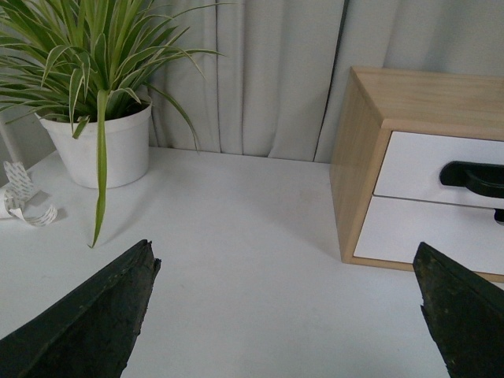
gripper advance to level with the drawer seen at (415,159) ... 230 millimetres
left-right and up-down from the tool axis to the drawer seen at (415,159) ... Right: 166 millimetres; down: 70 millimetres
